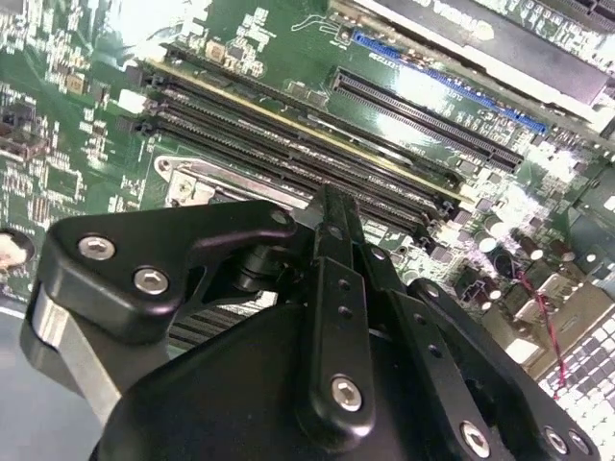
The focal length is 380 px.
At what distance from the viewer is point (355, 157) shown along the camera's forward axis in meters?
0.177

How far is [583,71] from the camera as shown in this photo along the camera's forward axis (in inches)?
3.71

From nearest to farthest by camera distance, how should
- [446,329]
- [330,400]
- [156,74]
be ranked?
[330,400], [446,329], [156,74]

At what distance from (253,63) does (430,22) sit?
90 millimetres

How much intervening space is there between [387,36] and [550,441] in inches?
3.76

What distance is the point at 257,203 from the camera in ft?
0.367

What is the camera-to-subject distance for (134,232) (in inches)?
3.10

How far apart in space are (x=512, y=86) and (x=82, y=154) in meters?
0.182

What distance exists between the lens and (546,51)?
0.092 meters

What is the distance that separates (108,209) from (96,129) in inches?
1.66

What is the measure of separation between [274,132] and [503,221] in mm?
118

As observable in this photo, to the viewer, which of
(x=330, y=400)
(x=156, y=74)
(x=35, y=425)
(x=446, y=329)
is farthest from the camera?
(x=35, y=425)

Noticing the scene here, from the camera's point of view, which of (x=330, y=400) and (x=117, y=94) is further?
(x=117, y=94)

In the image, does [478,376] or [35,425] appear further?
[35,425]

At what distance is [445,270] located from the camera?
20.7 cm

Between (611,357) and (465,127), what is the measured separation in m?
0.119

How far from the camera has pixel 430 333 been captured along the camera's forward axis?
0.089 metres

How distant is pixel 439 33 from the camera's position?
0.091 m

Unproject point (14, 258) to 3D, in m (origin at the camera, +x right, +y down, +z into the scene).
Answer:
(-0.158, 0.016, 0.204)

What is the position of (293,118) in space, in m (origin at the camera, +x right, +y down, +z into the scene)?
(-0.005, -0.040, 0.140)

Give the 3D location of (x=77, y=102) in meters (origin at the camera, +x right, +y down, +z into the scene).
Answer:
(-0.103, -0.057, 0.170)

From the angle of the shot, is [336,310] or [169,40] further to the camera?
[169,40]

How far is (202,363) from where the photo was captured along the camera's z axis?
6.4 cm
